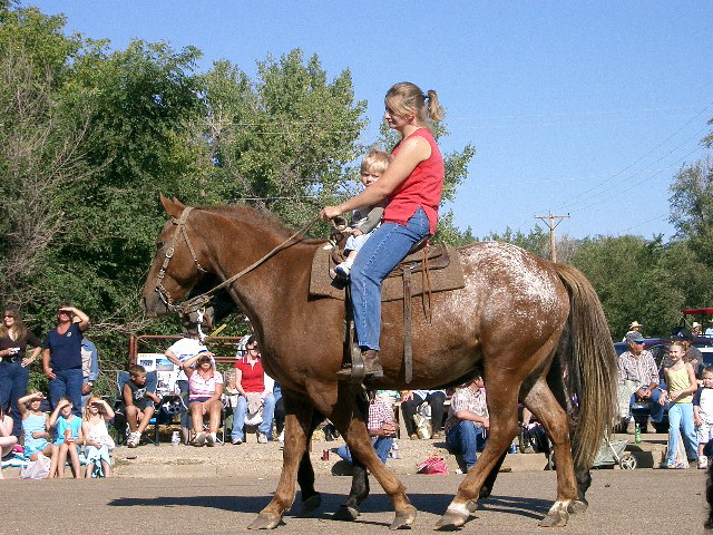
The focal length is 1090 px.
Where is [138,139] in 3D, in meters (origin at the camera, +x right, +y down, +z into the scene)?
(-6.68, -3.91, 33.59)

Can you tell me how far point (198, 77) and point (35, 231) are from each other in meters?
7.40

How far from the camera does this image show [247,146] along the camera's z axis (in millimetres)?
59844

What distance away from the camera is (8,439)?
50.9 feet

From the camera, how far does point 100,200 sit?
33500 millimetres

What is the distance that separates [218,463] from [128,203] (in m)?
18.6

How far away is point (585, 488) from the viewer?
9.66 meters

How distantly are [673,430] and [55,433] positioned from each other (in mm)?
9416

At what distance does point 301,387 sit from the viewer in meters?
8.89

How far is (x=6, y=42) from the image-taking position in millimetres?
49000

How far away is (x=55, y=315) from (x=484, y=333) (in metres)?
24.2

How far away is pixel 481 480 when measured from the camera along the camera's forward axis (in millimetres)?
8703

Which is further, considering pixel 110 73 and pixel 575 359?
pixel 110 73

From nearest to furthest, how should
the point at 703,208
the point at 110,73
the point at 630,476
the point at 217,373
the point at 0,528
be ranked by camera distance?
the point at 0,528 < the point at 630,476 < the point at 217,373 < the point at 110,73 < the point at 703,208

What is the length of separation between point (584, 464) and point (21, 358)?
1028cm

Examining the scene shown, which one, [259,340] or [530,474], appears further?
[530,474]

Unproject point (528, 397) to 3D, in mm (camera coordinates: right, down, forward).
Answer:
(1458, 1099, 9273)

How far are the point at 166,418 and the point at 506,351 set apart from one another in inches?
459

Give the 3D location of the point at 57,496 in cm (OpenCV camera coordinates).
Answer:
(-311, 238, 1137)

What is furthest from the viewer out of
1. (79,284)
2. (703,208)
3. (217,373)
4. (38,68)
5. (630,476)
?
(703,208)

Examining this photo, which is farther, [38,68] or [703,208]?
[703,208]

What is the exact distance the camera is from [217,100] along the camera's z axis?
39500 mm

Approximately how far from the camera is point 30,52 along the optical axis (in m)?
48.9
